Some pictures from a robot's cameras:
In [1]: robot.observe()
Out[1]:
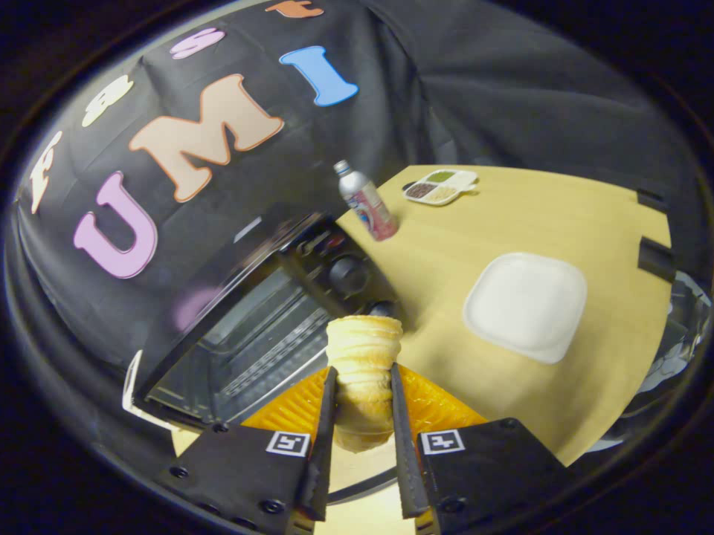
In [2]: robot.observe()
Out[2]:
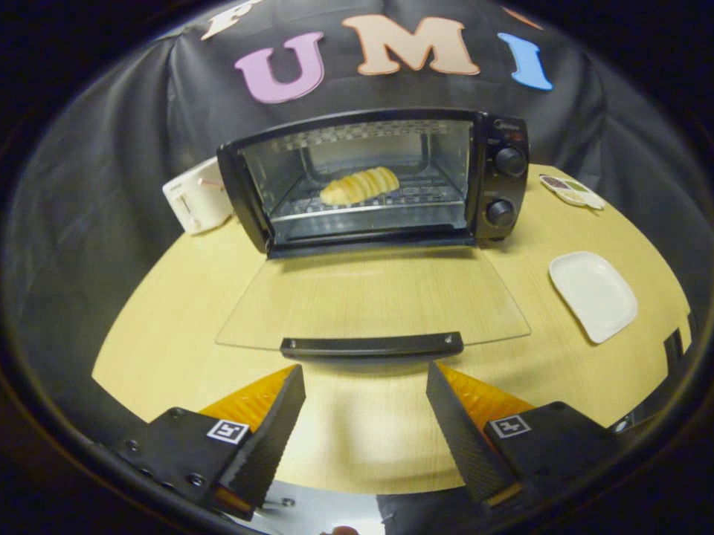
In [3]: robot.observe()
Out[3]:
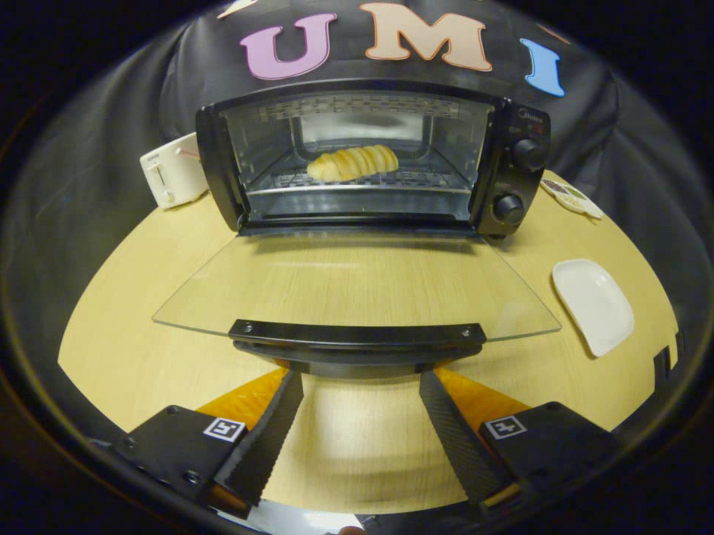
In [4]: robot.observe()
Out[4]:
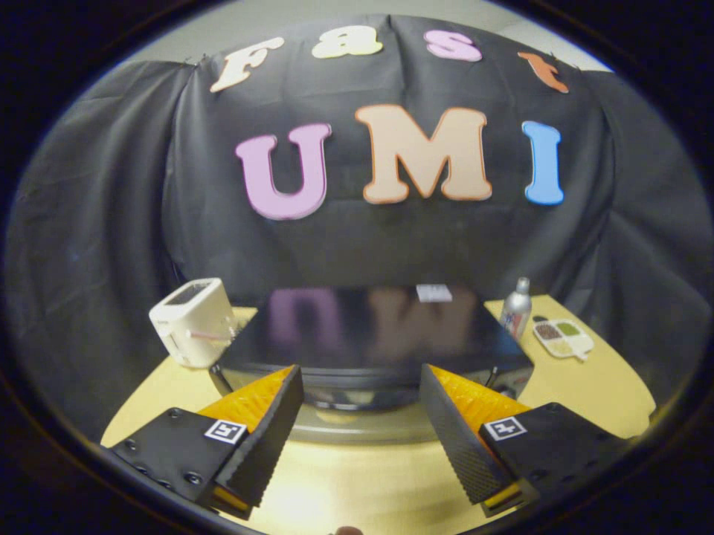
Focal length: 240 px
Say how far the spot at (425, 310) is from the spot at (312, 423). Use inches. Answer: 8.6 inches
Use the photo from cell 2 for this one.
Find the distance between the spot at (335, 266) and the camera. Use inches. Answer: 12.4 inches
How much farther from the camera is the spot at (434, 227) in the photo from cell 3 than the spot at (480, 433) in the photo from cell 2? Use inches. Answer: 7.4 inches
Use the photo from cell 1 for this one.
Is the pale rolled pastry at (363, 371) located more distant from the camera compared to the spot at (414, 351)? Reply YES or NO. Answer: NO
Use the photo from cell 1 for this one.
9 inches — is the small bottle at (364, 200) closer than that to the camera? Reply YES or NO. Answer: NO
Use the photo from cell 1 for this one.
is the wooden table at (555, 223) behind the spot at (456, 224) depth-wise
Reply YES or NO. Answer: NO
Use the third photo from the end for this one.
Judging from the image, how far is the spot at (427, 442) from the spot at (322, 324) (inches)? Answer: 6.7 inches
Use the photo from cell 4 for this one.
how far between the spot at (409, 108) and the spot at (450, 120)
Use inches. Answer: 4.4 inches
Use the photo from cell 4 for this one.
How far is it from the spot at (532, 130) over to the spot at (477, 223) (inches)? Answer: 15.9 inches
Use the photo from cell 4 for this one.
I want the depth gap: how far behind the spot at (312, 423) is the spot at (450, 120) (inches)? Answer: 10.2 inches
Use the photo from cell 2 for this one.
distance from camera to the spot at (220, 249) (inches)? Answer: 16.0 inches
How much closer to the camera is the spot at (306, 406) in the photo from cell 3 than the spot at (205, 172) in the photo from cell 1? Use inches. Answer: 13.4 inches
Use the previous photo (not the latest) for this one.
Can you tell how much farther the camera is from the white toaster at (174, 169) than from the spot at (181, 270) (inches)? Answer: 2.3 inches
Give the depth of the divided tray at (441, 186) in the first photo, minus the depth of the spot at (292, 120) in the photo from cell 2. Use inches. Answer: -3.3 inches
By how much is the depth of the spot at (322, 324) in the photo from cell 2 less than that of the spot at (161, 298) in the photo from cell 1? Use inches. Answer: 11.6 inches
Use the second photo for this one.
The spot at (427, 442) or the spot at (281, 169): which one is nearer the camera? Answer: The spot at (427, 442)
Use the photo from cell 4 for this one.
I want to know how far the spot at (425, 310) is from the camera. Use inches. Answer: 11.5 inches
